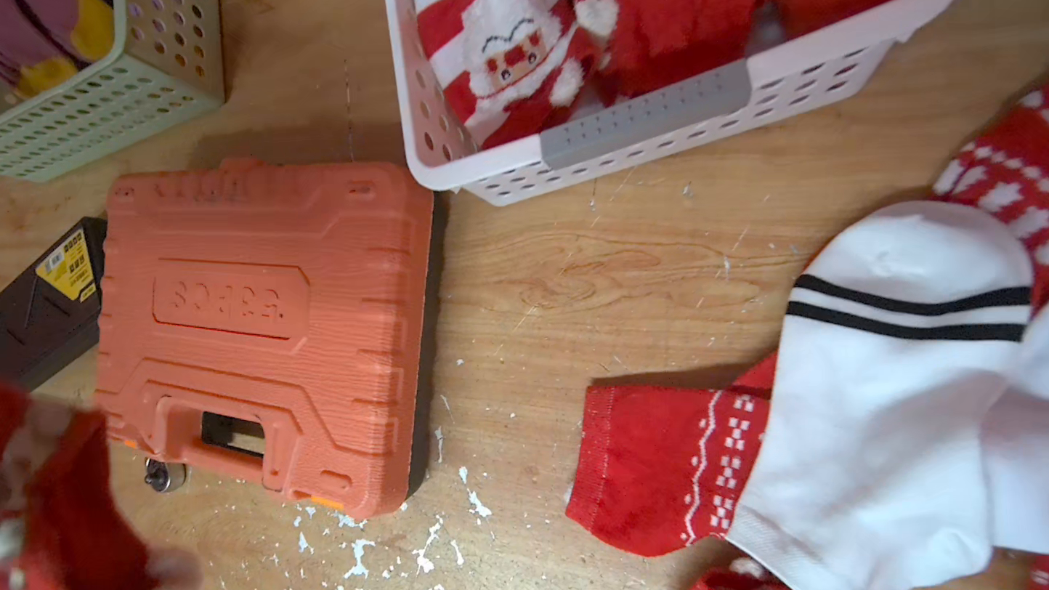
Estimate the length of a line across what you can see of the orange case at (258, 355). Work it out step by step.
Actual size ≈ 18.9 cm
Edges: (248, 479), (274, 166)
Size in the image = √((274 − 248)² + (479 − 166)²) = 314 px
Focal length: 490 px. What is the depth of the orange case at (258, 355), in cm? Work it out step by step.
Distance from the camera = focal length × actual size ÷ size in the image = 490 × 18.9 ÷ 314 = 29.5 cm
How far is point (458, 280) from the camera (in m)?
0.31
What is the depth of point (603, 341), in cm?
27.7
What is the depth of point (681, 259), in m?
0.26
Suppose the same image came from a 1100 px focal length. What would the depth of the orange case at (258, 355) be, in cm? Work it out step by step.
Distance from the camera = focal length × actual size ÷ size in the image = 1100 × 18.9 ÷ 314 = 66.2 cm
